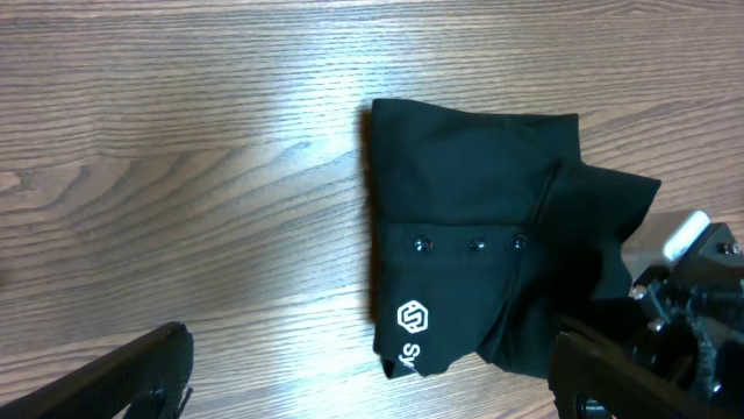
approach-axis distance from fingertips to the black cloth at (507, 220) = 181 mm.
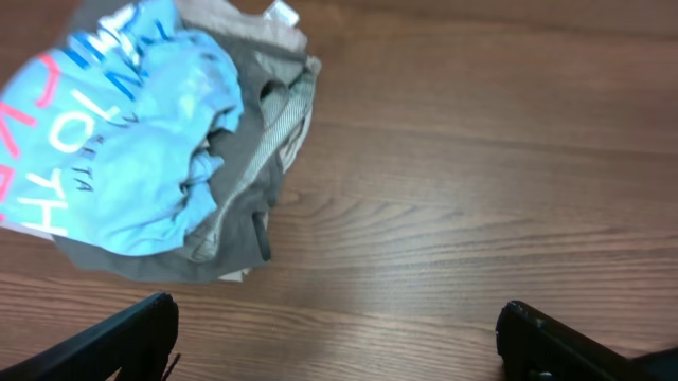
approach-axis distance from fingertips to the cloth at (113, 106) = 236 mm.
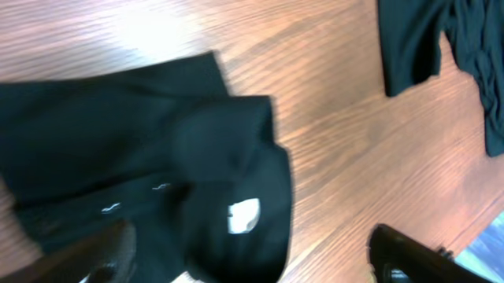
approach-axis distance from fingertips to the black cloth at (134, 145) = 109 mm.
